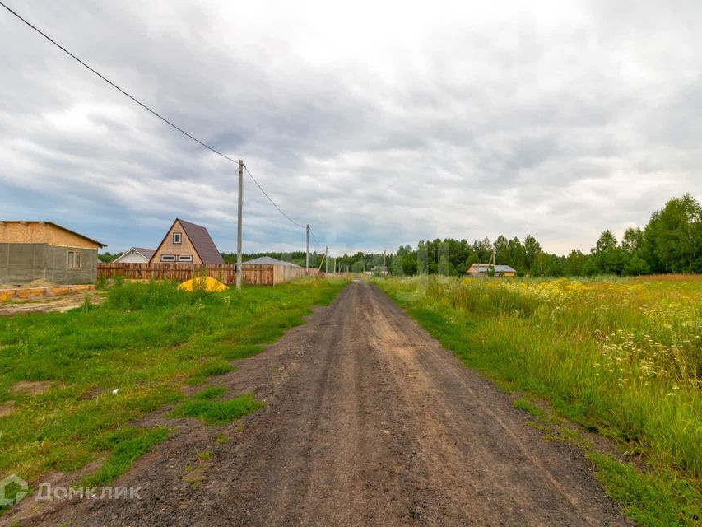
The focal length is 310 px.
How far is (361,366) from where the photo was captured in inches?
248

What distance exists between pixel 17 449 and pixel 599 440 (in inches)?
253

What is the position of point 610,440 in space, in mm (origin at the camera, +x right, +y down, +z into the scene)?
(2999, 2050, 3411)

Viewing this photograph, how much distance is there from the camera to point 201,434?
369 cm

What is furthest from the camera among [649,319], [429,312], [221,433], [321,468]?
[429,312]

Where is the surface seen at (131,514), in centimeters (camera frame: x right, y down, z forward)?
(-166, 191, 244)

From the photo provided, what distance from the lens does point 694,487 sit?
254 centimetres

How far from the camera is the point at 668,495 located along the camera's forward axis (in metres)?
2.46

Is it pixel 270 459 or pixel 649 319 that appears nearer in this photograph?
pixel 270 459

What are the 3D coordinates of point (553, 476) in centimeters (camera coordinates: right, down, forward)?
(191, 200, 281)

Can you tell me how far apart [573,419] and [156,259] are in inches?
1759

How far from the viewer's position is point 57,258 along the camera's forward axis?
908 inches

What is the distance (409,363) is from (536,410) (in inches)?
107

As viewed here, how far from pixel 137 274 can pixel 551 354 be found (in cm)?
3590

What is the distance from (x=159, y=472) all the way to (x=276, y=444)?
108 centimetres

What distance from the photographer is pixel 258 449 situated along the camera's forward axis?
332 centimetres

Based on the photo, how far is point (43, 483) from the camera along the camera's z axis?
290 cm

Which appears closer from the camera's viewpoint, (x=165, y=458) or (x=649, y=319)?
(x=165, y=458)

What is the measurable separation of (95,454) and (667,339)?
28.5 ft

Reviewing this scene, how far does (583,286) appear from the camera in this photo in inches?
478

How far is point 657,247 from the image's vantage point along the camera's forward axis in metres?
44.5

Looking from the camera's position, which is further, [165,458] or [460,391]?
[460,391]

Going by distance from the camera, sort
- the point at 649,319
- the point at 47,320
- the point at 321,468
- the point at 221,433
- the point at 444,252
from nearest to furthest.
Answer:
1. the point at 321,468
2. the point at 221,433
3. the point at 649,319
4. the point at 47,320
5. the point at 444,252
